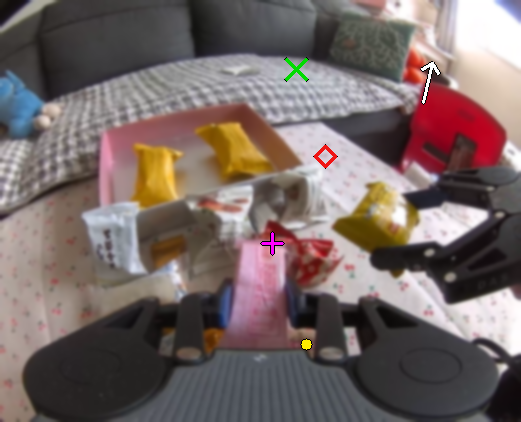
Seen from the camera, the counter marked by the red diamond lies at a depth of 40.3 cm.
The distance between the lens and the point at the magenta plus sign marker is 16.3 cm.
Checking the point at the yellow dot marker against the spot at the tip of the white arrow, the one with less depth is the point at the yellow dot marker.
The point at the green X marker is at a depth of 60.3 cm.
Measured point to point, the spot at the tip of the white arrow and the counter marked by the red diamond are 209.1 cm apart.
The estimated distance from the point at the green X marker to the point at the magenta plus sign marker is 65.0 cm.
